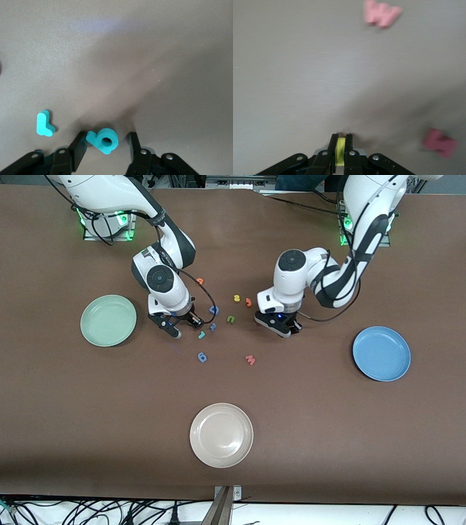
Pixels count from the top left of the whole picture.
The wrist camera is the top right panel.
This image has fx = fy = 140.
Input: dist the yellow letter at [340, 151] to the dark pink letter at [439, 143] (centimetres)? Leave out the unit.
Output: 9.9
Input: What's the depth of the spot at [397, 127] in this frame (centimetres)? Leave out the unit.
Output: 15.3
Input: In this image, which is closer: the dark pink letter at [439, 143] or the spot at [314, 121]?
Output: dark pink letter at [439, 143]
